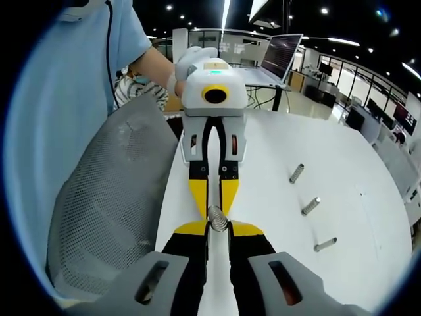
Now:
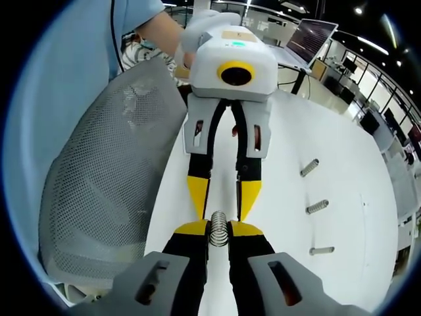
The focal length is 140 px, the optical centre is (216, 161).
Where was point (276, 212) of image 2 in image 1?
[272, 218]
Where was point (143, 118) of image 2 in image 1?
[138, 152]
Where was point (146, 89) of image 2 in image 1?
[140, 123]
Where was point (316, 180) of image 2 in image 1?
[306, 184]
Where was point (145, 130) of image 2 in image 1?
[142, 160]
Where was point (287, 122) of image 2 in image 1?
[269, 137]
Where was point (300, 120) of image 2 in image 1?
[282, 134]
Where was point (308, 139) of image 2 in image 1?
[292, 149]
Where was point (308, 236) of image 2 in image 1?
[309, 235]
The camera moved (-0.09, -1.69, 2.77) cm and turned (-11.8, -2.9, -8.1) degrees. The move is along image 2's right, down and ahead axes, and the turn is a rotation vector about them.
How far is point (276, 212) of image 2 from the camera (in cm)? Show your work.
Same point in image 1: (272, 218)
Lens distortion: too large to triangulate
Estimated depth ≈ 22.8 cm
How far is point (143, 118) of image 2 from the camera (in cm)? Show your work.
Same point in image 1: (138, 152)
Lens distortion: too large to triangulate
Estimated depth ≈ 23.3 cm
